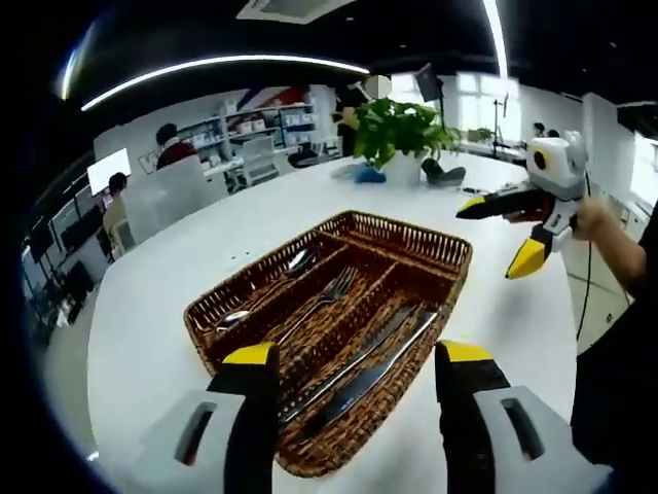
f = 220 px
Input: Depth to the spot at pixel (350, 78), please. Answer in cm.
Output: 424.0 cm
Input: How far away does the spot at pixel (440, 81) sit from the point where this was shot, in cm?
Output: 133.9 cm
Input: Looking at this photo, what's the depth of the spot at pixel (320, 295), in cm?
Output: 29.6 cm
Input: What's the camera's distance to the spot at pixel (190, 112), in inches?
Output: 103.6 in
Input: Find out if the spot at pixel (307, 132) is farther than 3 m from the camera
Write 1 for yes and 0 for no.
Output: 1
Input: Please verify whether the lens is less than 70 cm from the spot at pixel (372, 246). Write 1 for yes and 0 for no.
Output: 1
